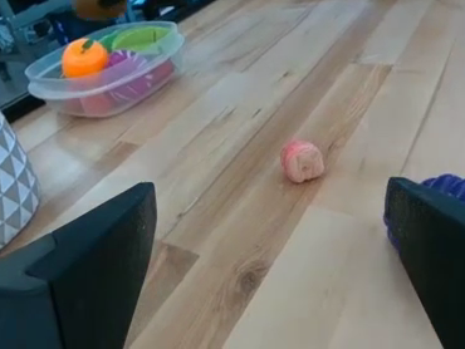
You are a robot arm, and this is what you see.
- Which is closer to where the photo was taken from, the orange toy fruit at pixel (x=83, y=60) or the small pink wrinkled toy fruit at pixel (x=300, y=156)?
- the small pink wrinkled toy fruit
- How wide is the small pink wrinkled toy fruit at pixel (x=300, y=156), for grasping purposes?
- about 27 millimeters
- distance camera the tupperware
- about 422 millimeters
